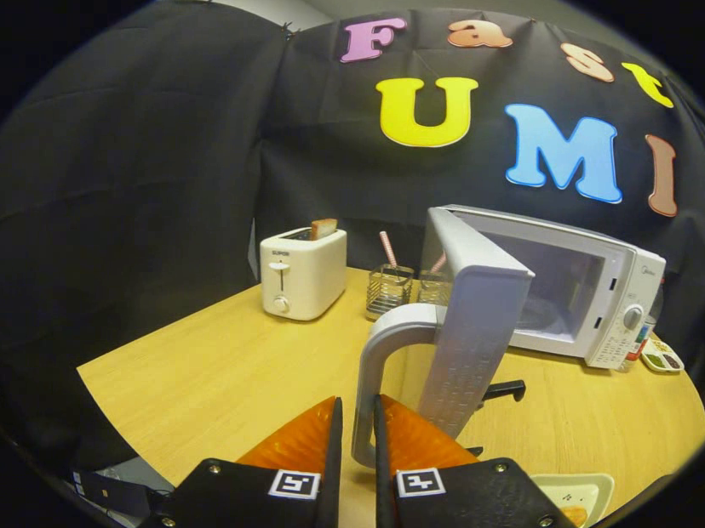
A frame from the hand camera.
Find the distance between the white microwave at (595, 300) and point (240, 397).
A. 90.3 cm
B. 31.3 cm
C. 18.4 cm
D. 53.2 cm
D. 53.2 cm
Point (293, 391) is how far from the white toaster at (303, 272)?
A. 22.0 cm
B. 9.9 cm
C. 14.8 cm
A. 22.0 cm
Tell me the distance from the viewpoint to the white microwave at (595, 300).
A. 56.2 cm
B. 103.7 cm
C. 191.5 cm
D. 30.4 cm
D. 30.4 cm
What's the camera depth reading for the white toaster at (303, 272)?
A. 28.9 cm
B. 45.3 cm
B. 45.3 cm
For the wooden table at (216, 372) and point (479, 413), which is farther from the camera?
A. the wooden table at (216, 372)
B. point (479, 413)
A. the wooden table at (216, 372)
